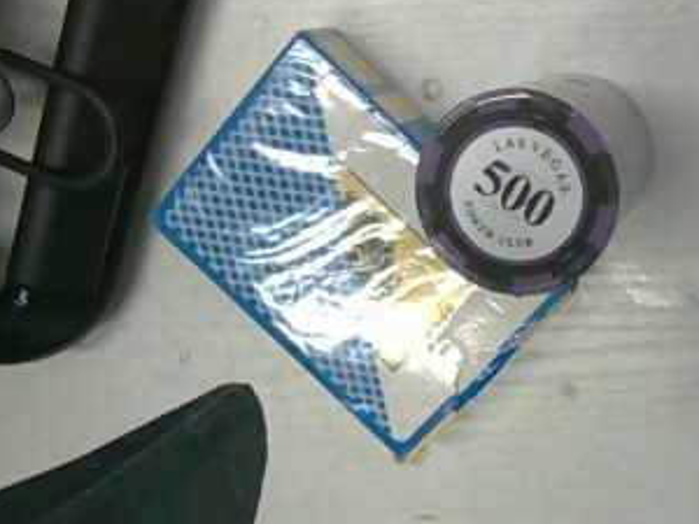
If you measured from the camera, would the blue card deck at column 301, row 250 or point column 469, row 271 be closer?
point column 469, row 271
How far does point column 318, row 75 lie from the point of view of this shot? No need to be exact. Spell it out.
twenty-five centimetres
How much distance separates the camera from the case handle at column 80, row 110? No need to be exact. Spell it out.
twenty-seven centimetres
Need the closer of point column 509, row 68 and point column 306, row 392 to the camera.
point column 509, row 68
how far is the case handle at column 80, row 110 from point column 469, row 271 in real life
No need to be exact. Spell it out.
twelve centimetres
